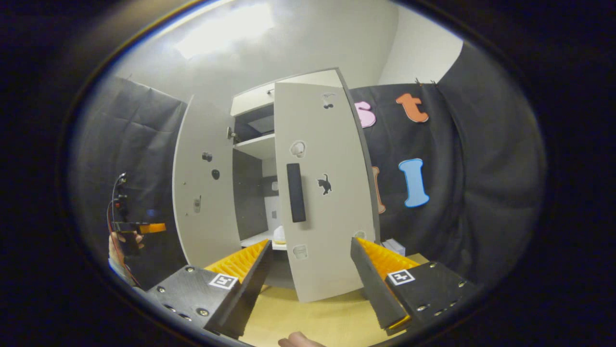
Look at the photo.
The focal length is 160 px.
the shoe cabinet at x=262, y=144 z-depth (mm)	652
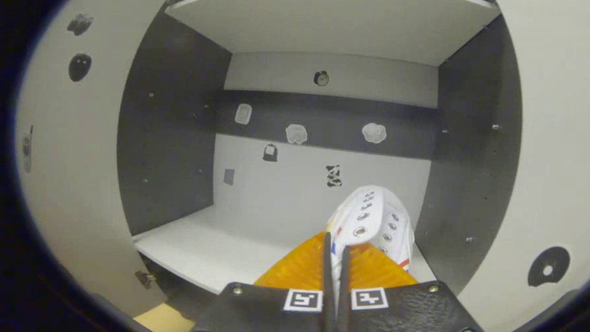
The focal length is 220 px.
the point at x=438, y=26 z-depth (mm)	201
